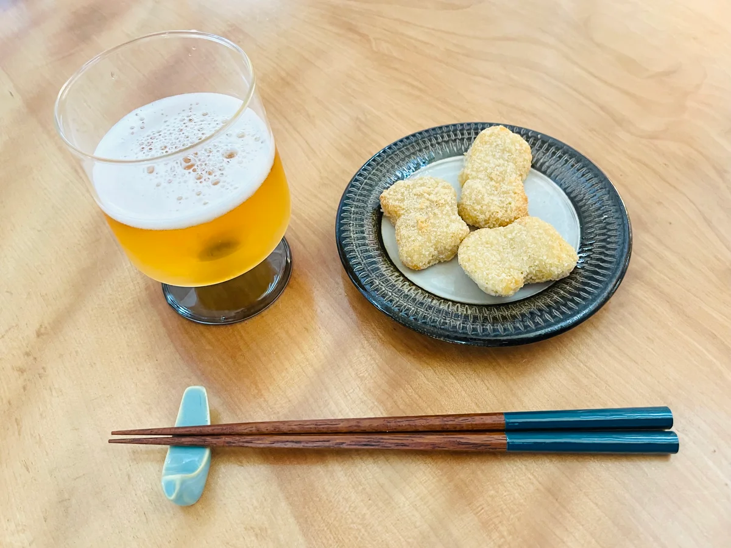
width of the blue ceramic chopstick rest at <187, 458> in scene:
0.017 m
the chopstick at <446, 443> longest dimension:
0.220 m
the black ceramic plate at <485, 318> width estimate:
0.131 m
